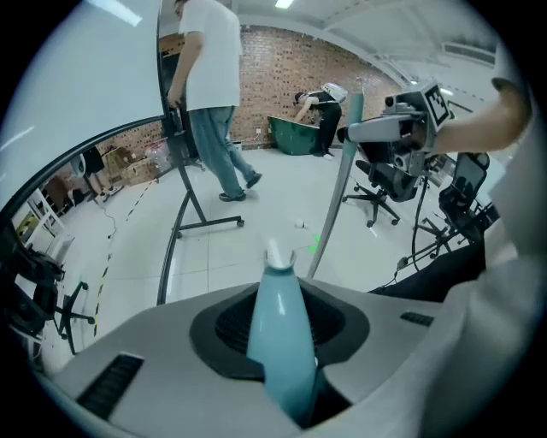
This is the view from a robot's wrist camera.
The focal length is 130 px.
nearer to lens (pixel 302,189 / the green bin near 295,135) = pixel 302,189
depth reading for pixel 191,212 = 1.10 m
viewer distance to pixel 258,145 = 2.37 m
